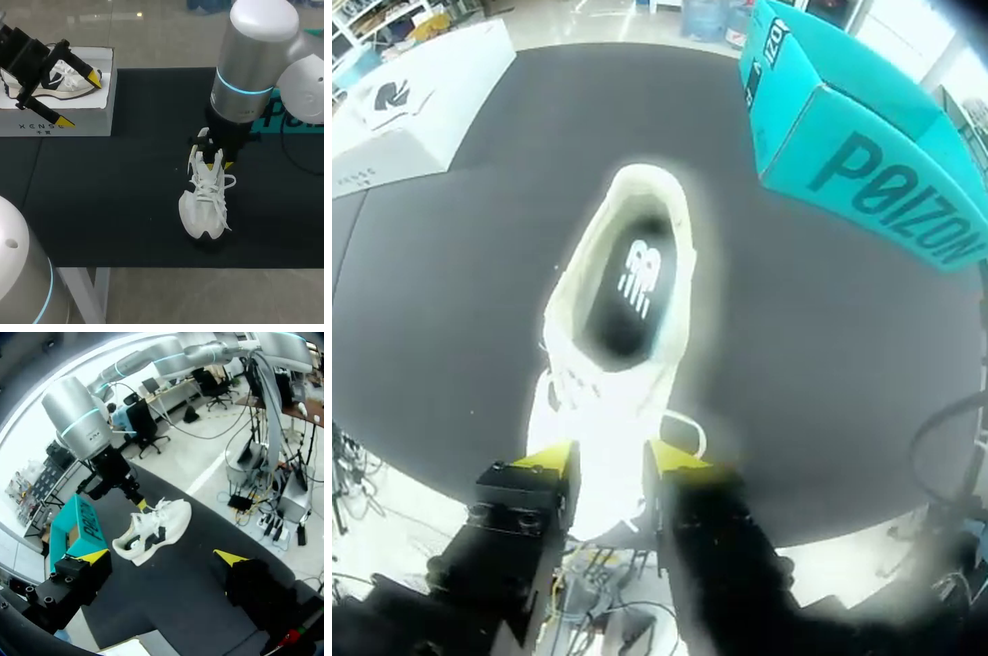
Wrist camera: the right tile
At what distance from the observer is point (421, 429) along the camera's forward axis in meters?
0.227

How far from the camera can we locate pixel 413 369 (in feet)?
0.768

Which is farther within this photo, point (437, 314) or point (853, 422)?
point (853, 422)

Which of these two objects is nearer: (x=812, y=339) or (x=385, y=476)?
(x=812, y=339)

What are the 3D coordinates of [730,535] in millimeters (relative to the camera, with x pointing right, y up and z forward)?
(22, -57, 66)

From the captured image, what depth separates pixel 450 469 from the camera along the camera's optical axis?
226 millimetres

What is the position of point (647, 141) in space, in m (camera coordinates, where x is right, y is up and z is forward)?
(-0.007, 0.211, 0.286)

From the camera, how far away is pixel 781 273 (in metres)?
0.279

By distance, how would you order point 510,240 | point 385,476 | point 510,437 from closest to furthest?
1. point 510,437
2. point 510,240
3. point 385,476

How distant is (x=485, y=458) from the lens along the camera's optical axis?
23.2 cm

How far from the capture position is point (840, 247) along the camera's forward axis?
291 millimetres

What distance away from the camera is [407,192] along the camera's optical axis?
0.255 metres

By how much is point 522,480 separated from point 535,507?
1.0 centimetres

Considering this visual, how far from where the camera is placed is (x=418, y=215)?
0.831 ft

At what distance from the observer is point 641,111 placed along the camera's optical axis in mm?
292

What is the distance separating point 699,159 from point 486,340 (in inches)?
11.68

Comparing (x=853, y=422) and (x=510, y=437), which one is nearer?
(x=510, y=437)

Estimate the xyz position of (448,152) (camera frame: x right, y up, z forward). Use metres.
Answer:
(-0.259, 0.232, 0.249)

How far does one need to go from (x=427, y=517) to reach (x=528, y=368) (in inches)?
55.96

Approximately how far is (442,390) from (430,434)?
2.20 inches

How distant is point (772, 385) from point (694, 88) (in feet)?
1.285

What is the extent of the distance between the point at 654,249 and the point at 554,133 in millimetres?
215

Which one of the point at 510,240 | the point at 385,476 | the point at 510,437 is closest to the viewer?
the point at 510,437
